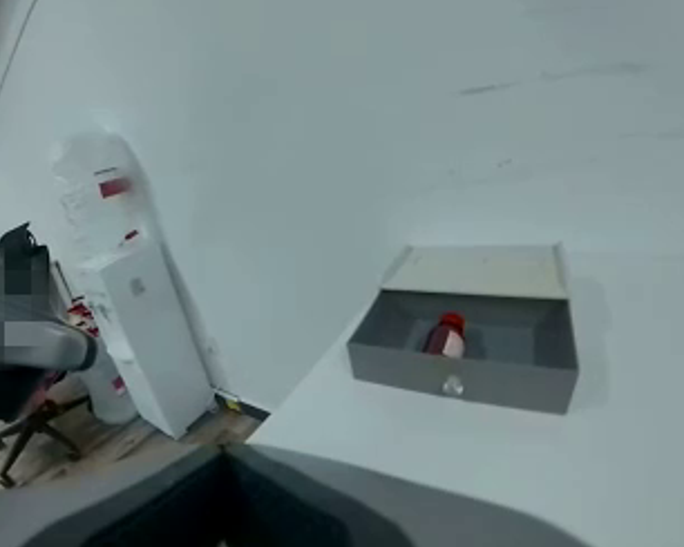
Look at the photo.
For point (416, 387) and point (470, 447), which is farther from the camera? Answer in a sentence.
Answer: Given point (416, 387) and point (470, 447), the farther one from the lens is point (416, 387).
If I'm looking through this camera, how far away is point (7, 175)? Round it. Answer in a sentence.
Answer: Looking through the camera, point (7, 175) is about 160 centimeters away.
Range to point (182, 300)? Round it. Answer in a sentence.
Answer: In camera coordinates, point (182, 300) has a depth of 115 centimeters.
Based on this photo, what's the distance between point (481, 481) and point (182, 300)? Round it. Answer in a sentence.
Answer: Point (481, 481) and point (182, 300) sit about 114 centimeters from each other.
